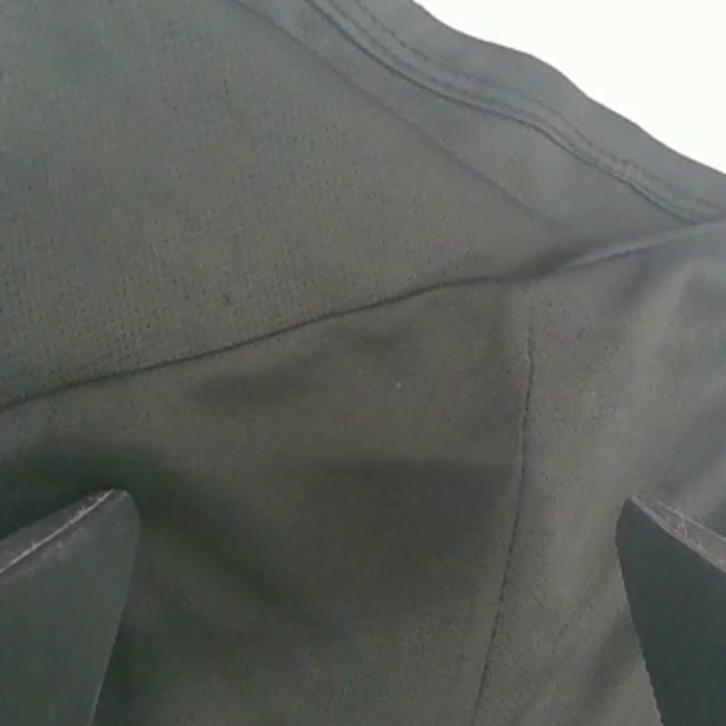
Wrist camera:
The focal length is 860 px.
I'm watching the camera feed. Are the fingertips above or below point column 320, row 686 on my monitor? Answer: above
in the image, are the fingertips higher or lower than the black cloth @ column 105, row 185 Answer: lower
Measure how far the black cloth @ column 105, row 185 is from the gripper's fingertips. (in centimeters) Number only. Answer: 7.1
